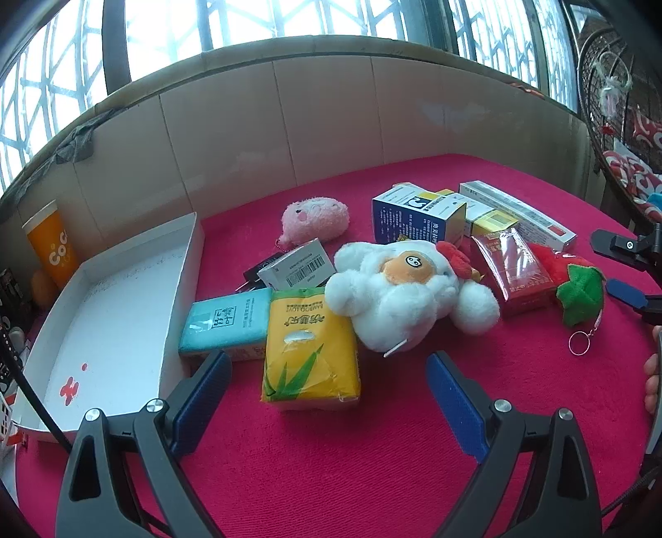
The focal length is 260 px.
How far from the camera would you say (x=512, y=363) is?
0.431ft

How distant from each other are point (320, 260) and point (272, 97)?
335 millimetres

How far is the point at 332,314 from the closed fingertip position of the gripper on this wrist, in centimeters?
2.1

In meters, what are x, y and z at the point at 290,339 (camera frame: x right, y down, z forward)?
(-0.020, 0.032, 0.134)

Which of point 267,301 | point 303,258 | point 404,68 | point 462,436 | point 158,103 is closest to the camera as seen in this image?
point 462,436

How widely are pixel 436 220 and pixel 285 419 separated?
184 mm

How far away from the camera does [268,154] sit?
1.306ft

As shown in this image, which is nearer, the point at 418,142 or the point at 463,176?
the point at 463,176

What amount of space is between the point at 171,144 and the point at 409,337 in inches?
17.27

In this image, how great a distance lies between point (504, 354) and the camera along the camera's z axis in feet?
0.452

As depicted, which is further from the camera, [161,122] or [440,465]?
[161,122]

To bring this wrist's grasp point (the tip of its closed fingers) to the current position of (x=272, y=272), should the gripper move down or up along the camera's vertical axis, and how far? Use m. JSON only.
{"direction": "up", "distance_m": 0.041}

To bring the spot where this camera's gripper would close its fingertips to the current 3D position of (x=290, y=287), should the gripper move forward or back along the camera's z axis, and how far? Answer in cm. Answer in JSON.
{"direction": "forward", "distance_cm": 5.9}

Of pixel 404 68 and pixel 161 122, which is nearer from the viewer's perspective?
pixel 161 122

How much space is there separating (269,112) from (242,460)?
460 mm

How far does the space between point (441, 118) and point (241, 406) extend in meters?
0.662

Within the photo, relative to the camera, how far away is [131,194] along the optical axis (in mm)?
325

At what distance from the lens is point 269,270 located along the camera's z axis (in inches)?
7.30

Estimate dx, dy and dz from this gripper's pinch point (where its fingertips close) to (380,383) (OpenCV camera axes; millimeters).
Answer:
(32, 28, 14)

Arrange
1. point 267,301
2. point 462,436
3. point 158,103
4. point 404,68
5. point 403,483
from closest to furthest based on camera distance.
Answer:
point 462,436
point 403,483
point 267,301
point 158,103
point 404,68

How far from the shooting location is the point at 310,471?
0.107 m

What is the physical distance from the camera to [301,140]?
0.407 metres

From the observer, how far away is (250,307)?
0.567 feet

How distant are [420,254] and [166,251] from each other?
0.350 meters

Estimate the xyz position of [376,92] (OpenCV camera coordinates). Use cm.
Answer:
(9.6, -37.2, 39.8)

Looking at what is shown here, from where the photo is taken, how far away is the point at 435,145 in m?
0.511

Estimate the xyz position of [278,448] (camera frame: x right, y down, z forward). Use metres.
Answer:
(-0.028, 0.094, 0.119)
